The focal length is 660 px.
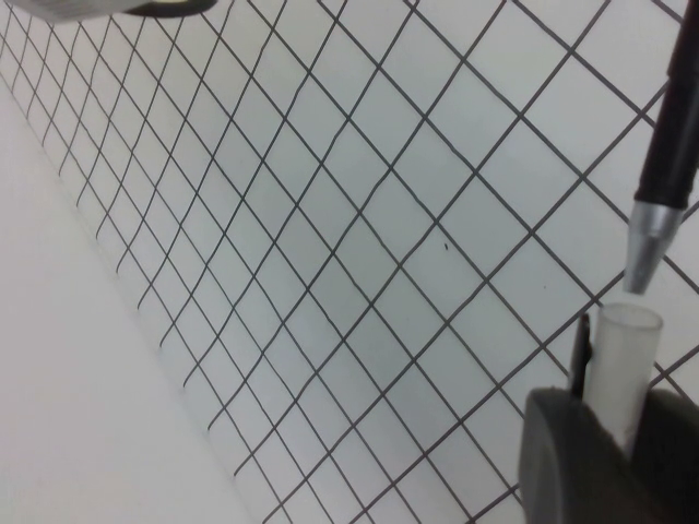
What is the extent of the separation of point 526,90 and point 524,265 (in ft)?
0.319

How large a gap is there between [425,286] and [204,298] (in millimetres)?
246

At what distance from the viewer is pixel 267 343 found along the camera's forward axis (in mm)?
544

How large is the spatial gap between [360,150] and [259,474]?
29.3 centimetres

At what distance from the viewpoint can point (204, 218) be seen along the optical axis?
578 mm

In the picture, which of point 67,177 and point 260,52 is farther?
point 67,177

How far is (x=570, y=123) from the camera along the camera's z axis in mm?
349

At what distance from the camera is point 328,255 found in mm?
483

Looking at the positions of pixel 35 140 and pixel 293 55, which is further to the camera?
pixel 35 140

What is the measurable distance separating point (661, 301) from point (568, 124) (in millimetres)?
102

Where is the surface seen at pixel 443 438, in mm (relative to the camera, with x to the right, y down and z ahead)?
(64, 109, 430)

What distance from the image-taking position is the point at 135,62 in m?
0.611

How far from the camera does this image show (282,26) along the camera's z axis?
1.575 ft

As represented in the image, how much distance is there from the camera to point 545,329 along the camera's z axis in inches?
14.73

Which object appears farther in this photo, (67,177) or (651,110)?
(67,177)

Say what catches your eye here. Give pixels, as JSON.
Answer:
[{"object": "translucent cap", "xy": [625, 366]}, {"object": "pen", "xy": [666, 142]}]

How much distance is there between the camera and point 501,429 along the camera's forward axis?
0.403 m

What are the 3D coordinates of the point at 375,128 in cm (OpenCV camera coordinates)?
(2.0, -9.5, 43.8)
